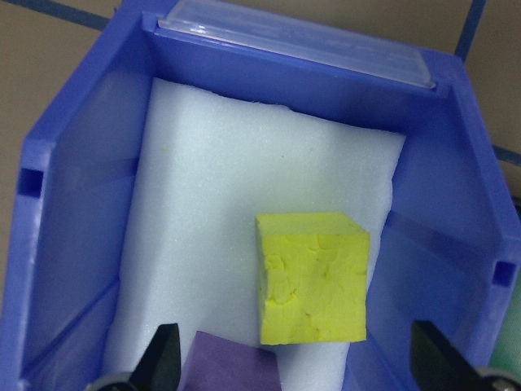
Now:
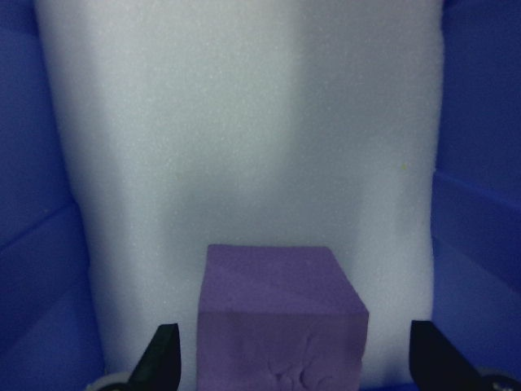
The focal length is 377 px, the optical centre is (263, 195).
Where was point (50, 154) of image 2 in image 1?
[119, 250]
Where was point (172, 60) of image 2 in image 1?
[212, 214]
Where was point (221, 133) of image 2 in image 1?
[227, 263]
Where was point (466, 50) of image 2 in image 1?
[384, 259]
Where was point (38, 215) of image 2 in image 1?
[102, 291]
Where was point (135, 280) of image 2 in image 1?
[142, 342]
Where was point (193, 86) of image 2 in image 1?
[219, 232]
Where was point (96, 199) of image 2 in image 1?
[135, 283]
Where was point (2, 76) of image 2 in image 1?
[114, 209]
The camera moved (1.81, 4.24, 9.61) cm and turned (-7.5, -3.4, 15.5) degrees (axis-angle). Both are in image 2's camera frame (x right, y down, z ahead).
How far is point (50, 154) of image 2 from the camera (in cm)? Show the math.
Same point in image 1: (119, 250)
Lens distortion: small
Without the rotation = (119, 250) rotated by (7.5, 3.4, -15.5) degrees = (159, 232)
Parallax in x = 159 − 50 = 109 px
Pixels from centre = 159 − 263 = -104 px
Depth = (focal length × move right − pixels from centre × move ahead) / parallax = (377 × 1.81 − (-104) × 9.61) / 109 = (682.37 − (-999.44)) / 109 = 1681.81 / 109 = 15.4 cm
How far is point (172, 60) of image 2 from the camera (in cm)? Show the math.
Same point in image 1: (212, 214)
Lens distortion: small
Without the rotation = (212, 214) rotated by (7.5, 3.4, -15.5) degrees = (235, 175)
Parallax in y = 175 − 60 = 115 px
Pixels from centre = 175 − 195 = -20 px
Depth = (focal length × move down − pixels from centre × move ahead) / parallax = (377 × 4.24 − (-20) × 9.61) / 115 = (1598.48 − (-192.2)) / 115 = 1790.68 / 115 = 15.6 cm
